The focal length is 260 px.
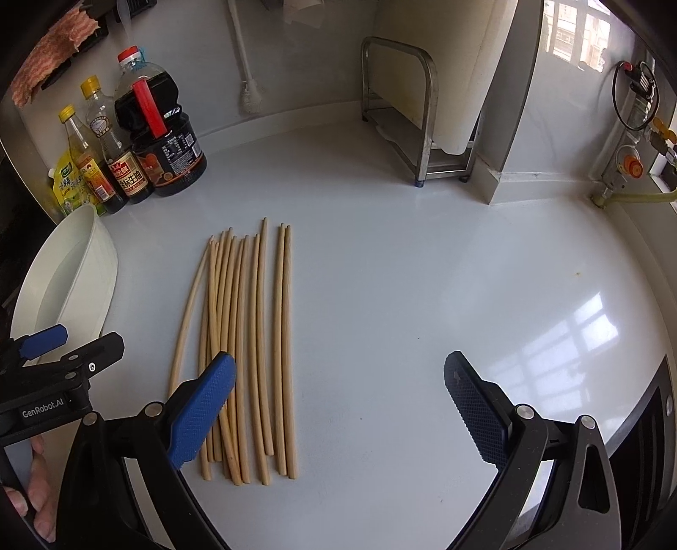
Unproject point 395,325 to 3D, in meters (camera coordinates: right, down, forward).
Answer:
(0.046, 0.031, 0.209)

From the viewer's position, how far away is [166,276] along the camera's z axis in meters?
0.251

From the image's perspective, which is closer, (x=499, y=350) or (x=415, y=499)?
(x=415, y=499)

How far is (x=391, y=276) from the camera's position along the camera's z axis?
23.3 centimetres

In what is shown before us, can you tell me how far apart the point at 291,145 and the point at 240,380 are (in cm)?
34.7

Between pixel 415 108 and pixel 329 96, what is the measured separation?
20.0 centimetres

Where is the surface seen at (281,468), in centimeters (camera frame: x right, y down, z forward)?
(-4.3, 13.1, 15.3)

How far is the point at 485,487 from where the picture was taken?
0.439ft

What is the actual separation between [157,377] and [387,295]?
0.760 feet

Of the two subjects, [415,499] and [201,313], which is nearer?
[415,499]

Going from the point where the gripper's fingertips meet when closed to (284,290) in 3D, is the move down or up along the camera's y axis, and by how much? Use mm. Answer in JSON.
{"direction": "up", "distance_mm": 35}

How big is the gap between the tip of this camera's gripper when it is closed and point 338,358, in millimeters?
72

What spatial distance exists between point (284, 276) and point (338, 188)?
0.134m

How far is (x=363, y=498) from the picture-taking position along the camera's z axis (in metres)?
0.142

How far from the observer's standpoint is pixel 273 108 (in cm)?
35.3

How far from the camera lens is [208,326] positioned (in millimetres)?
215

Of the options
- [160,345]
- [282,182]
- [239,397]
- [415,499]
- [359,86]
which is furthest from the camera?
[359,86]

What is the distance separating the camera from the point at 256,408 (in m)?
0.176

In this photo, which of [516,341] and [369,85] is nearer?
[516,341]

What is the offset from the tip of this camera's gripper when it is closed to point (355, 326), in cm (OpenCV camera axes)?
(1.1, -0.5, 8.2)

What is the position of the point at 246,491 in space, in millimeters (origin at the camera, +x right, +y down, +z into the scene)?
(-72, 157, 145)

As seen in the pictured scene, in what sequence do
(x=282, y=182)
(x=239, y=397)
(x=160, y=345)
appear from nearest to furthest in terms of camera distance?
(x=239, y=397) < (x=160, y=345) < (x=282, y=182)

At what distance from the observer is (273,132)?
1.265ft

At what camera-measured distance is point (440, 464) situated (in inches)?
5.92

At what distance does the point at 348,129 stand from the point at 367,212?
213mm

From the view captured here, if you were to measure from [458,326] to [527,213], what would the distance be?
0.673ft

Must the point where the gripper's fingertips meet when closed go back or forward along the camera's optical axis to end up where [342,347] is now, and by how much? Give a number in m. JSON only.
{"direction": "forward", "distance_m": 0.074}
